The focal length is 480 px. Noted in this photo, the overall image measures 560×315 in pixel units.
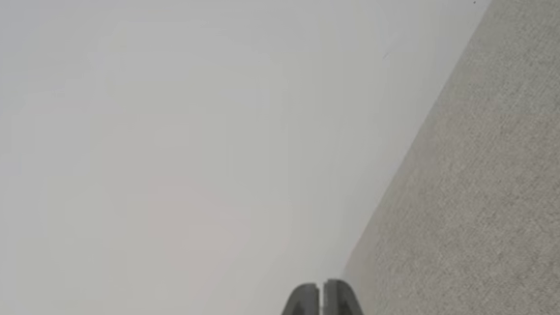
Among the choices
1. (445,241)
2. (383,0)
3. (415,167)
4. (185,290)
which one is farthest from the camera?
(185,290)

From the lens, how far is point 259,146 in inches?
24.72

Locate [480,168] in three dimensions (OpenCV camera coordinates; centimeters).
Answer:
(12.1, 0.7, 28.3)

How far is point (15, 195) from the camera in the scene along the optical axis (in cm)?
61.4

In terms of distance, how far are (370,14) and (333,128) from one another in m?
0.14

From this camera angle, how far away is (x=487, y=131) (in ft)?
0.95

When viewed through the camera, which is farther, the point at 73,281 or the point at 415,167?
the point at 73,281

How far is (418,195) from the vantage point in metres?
0.35

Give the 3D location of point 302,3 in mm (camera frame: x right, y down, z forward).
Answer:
(26, -172, 561)

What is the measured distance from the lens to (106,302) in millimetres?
700

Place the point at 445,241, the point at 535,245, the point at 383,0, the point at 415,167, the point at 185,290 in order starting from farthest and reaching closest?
the point at 185,290 → the point at 383,0 → the point at 415,167 → the point at 445,241 → the point at 535,245

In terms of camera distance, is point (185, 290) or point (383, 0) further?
point (185, 290)

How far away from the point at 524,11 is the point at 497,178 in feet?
0.40

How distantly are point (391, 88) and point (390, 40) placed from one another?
0.06 metres

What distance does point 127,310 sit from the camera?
709 millimetres

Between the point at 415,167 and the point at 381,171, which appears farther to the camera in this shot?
the point at 381,171

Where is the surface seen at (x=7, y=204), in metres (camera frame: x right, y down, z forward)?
(-0.341, 0.060, 0.617)

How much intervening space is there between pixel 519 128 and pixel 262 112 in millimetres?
384

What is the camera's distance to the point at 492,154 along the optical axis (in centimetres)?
27.6

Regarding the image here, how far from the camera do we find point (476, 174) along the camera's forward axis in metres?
0.28

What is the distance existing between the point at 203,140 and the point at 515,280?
0.46 meters

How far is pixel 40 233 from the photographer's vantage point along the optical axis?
2.097 ft

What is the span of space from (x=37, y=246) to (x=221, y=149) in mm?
281
